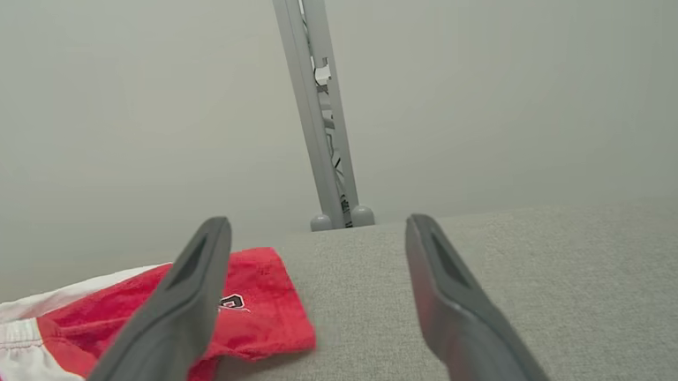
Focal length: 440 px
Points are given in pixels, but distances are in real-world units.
If I drew a straight line from the point at (x=370, y=316) to the point at (x=455, y=76), how long would it be?
Straight line: 46.2 centimetres.
Not the pixel distance, the real one: how far is the point at (x=127, y=41) from the point at (x=544, y=241)?
I'd say 63.8 centimetres.
What distance is the point at (x=127, y=41) from the camera at?
The camera is 65.6 centimetres from the point at (x=127, y=41).
Which sits in front relative to the camera, the point at (x=455, y=76) or the point at (x=544, y=241)?
The nearer one is the point at (x=544, y=241).
Say which is more distant from the camera: the point at (x=5, y=130) or the point at (x=370, y=316).
That's the point at (x=5, y=130).
Where along the depth axis is the point at (x=391, y=74), counting from the camera?
Depth: 66.7 centimetres.
For this image, determine the depth of the point at (x=380, y=44).
I'd estimate 65.1 centimetres.
